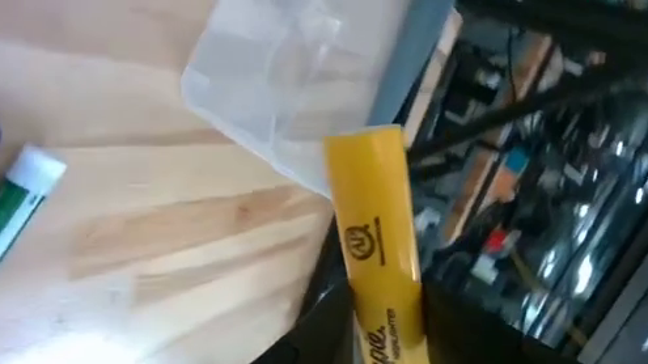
Guess how far the teal marker located at (37, 170) is from the lens. Use a full sentence.
The teal marker located at (37, 170) sits 19.1 cm from the camera.

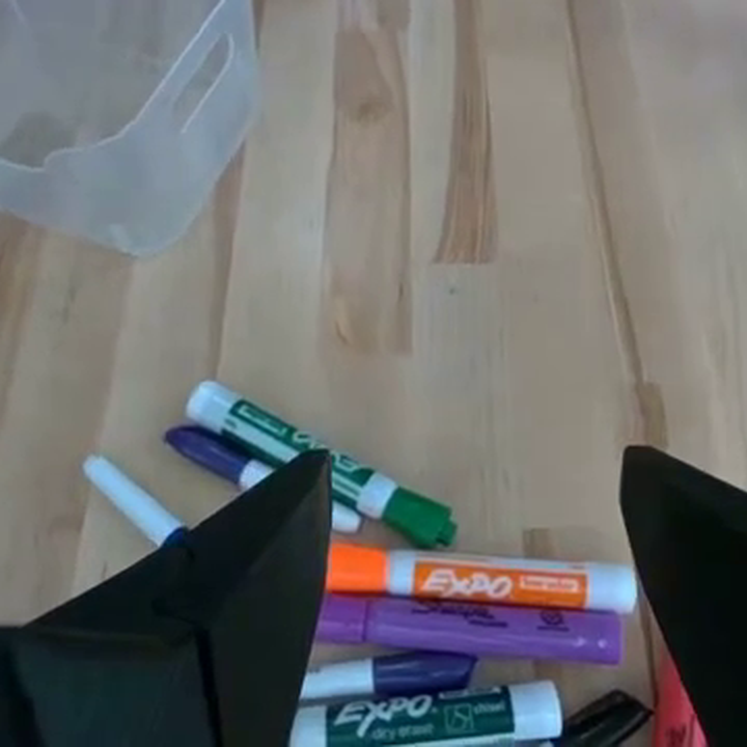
Guess how far the orange marker located at (370, 571) is from the lens. Use a full sentence.
The orange marker located at (370, 571) sits 25.0 cm from the camera.

